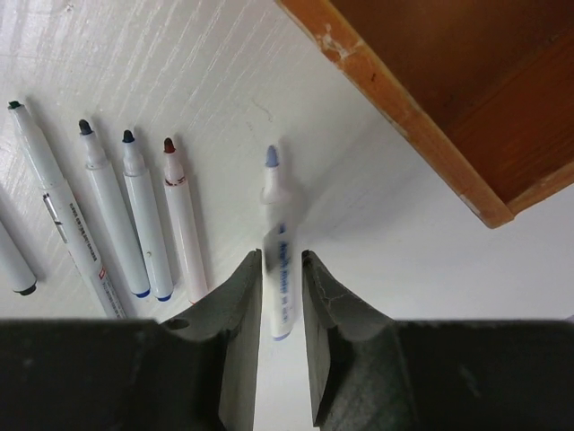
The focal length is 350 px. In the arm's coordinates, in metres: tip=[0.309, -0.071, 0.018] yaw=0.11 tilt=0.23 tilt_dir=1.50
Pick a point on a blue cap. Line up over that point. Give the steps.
Blue cap: at (272, 162)
Where the gripper would land: (282, 246)
Offset right in the image ≈ -0.004 m
Offset up in the image ≈ 0.041 m
Image right, in the arm's axes = (cos(yaw), sin(yaw)) = (cos(0.11), sin(0.11)) = (0.994, 0.110)
Image up, in the arm's axes = (-sin(yaw), cos(yaw)) = (-0.110, 0.994)
Move = offset right × image right + offset up × image up = -0.004 × (0.994, 0.110) + 0.041 × (-0.110, 0.994) = (-0.008, 0.040) m
Goal = tip + move = (0.309, -0.071) + (-0.008, 0.040) = (0.301, -0.031) m
Length of the move = √((-0.008)² + 0.040²) = 0.041 m
Lined up before moving (within 0.02 m)? 0.041 ≥ 0.02, so no
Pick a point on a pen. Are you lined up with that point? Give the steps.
Pen: at (60, 202)
Where the gripper would land: (282, 246)
Offset right in the image ≈ -0.084 m
Offset up in the image ≈ 0.027 m
Image right, in the arm's axes = (cos(yaw), sin(yaw)) = (cos(0.11), sin(0.11)) = (0.994, 0.110)
Image up, in the arm's axes = (-sin(yaw), cos(yaw)) = (-0.110, 0.994)
Move = offset right × image right + offset up × image up = -0.084 × (0.994, 0.110) + 0.027 × (-0.110, 0.994) = (-0.086, 0.018) m
Goal = tip + move = (0.309, -0.071) + (-0.086, 0.018) = (0.223, -0.053) m
Length of the move = √((-0.086)² + 0.018²) = 0.088 m
Lined up (within 0.02 m)? 0.088 ≥ 0.02, so no
